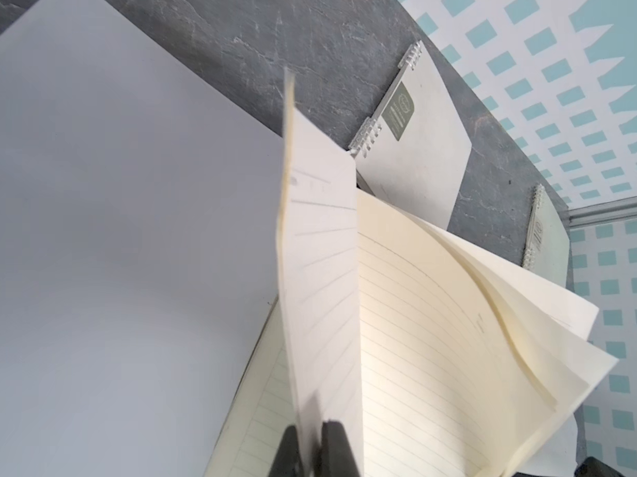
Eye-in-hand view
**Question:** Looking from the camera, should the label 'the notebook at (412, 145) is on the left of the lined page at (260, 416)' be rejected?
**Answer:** Yes

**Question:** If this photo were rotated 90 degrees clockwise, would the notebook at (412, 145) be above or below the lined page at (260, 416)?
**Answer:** Below

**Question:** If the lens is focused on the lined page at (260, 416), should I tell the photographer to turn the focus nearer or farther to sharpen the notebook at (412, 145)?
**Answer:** Farther

